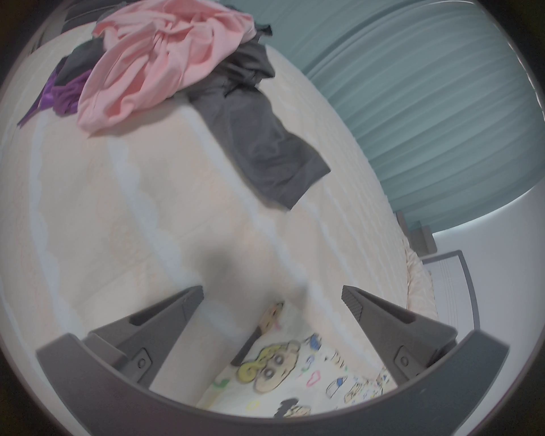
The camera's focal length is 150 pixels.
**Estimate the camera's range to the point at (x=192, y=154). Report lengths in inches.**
4.3

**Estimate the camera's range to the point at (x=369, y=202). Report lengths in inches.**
16.1

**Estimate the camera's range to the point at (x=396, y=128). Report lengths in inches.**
29.7

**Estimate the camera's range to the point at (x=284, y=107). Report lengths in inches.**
10.0

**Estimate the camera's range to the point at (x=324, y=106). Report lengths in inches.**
21.9

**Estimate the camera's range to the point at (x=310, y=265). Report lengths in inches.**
5.9

